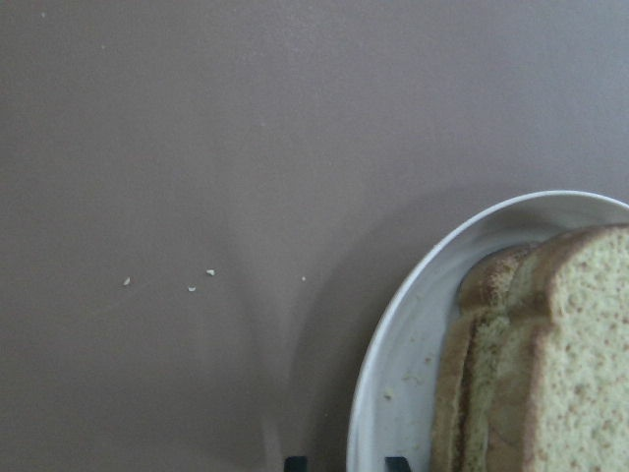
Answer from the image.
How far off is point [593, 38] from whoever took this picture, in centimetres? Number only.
24.0
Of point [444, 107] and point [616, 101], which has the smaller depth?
point [444, 107]
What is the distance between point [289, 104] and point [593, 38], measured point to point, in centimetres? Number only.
17.4
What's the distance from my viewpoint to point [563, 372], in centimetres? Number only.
13.9
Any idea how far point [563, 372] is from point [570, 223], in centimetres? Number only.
8.5
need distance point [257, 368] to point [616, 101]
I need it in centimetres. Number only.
22.8
